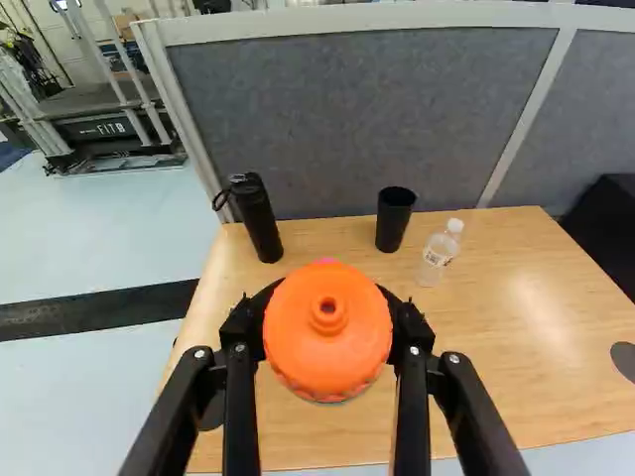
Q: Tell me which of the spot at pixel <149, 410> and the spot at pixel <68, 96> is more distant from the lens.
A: The spot at pixel <68, 96>.
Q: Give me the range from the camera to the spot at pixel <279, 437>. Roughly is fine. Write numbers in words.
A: Forty centimetres.
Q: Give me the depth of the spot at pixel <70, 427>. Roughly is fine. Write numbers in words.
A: Ninety-eight centimetres.
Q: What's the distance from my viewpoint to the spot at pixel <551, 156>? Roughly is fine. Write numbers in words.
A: Seventy centimetres.
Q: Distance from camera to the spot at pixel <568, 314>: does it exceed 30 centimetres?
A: Yep.
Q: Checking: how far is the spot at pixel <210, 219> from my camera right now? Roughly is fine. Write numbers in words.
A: One hundred ninety-two centimetres.
